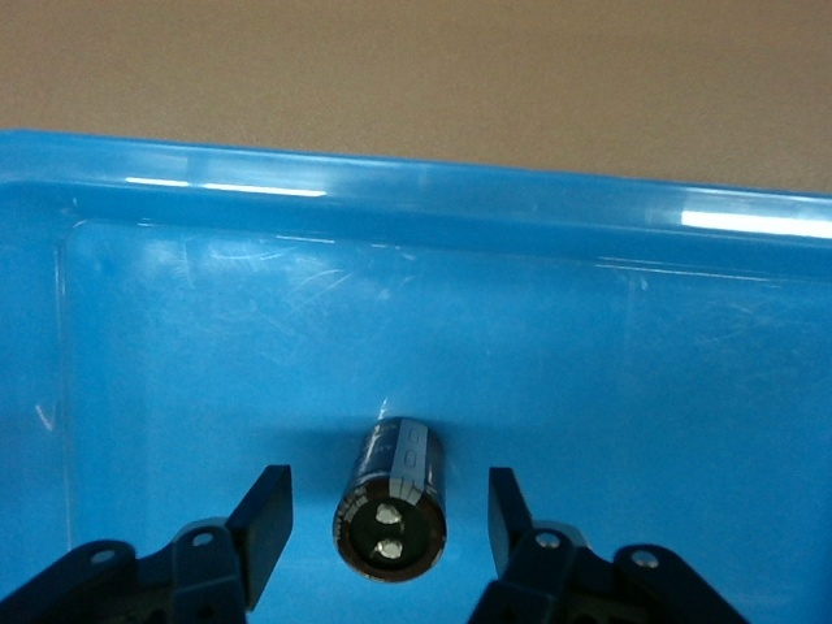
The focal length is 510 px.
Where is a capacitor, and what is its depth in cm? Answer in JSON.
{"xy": [388, 525], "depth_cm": 13.2}
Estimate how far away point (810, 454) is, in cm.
17.3
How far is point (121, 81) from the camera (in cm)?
16.0
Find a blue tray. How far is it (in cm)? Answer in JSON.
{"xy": [217, 312], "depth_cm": 17.0}
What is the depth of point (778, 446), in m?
0.173
